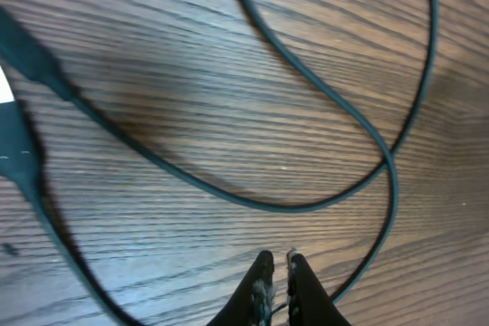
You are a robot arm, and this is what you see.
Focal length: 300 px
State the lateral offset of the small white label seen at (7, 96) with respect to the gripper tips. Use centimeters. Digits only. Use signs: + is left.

10.1

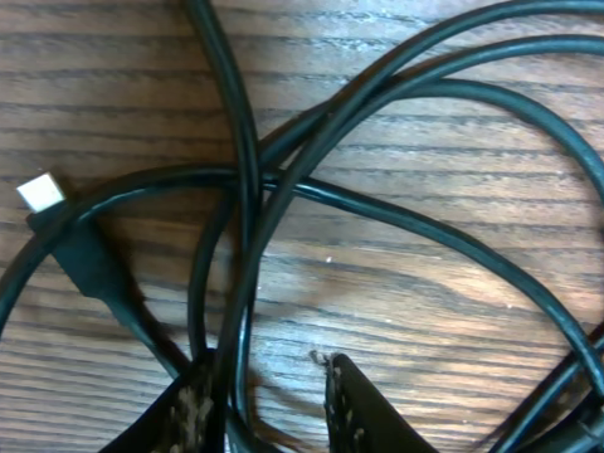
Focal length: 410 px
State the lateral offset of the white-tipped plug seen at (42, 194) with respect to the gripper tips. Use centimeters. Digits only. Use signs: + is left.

5.2

